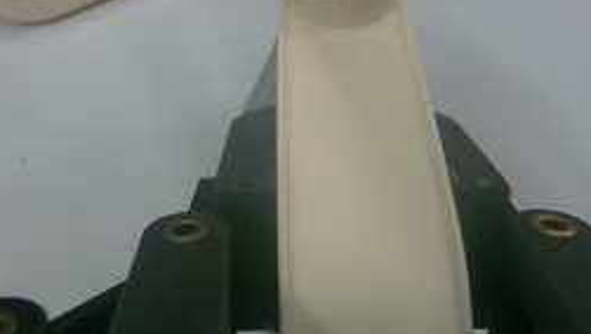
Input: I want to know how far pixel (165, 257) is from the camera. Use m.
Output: 0.069m.
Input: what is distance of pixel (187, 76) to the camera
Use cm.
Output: 22.5cm.
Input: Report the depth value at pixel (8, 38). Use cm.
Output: 25.7cm.
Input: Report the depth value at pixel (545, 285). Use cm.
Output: 6.2cm.
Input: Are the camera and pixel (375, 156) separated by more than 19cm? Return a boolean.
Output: False
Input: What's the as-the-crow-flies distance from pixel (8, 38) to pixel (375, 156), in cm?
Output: 24.7cm.
